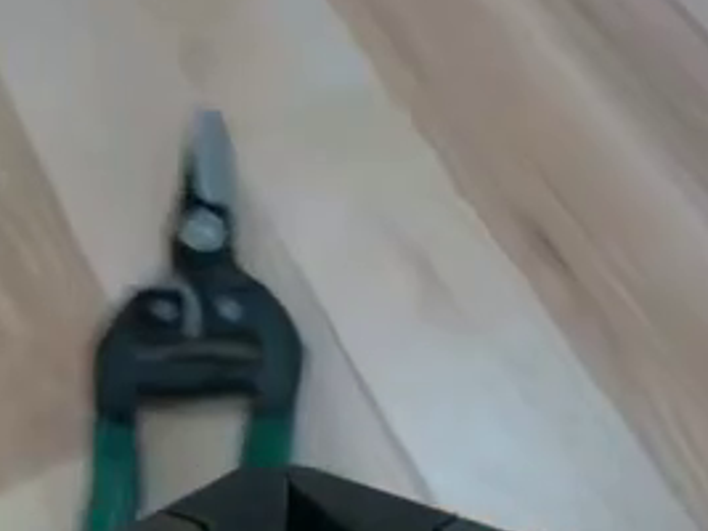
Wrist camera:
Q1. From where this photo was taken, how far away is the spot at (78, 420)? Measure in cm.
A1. 18.5 cm or so.

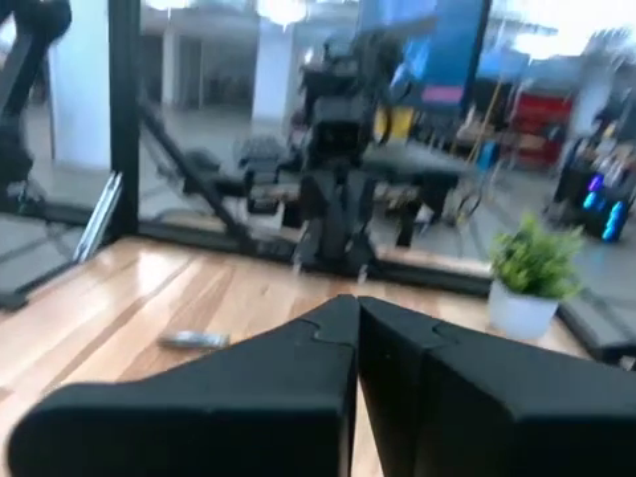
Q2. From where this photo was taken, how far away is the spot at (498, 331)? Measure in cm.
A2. 59.4 cm or so.

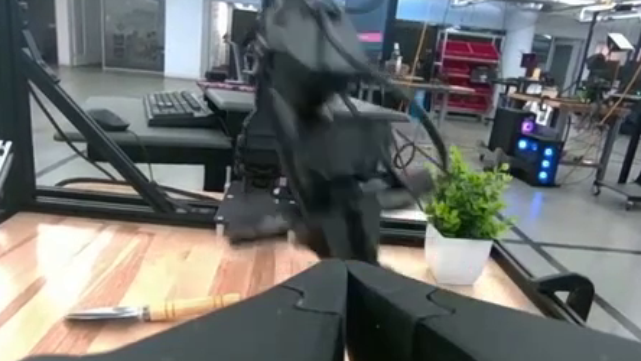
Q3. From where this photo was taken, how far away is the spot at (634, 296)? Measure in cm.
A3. 247.2 cm or so.

